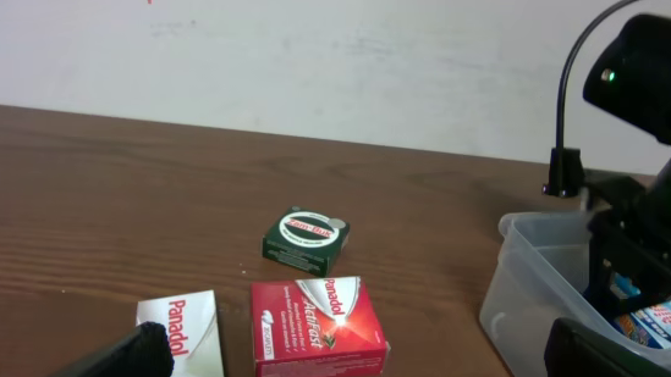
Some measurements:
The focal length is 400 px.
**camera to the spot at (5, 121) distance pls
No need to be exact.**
55 cm

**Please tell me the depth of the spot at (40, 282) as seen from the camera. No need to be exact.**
31 cm

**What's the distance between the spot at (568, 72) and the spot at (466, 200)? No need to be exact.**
25 cm

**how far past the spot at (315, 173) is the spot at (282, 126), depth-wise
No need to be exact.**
9 cm

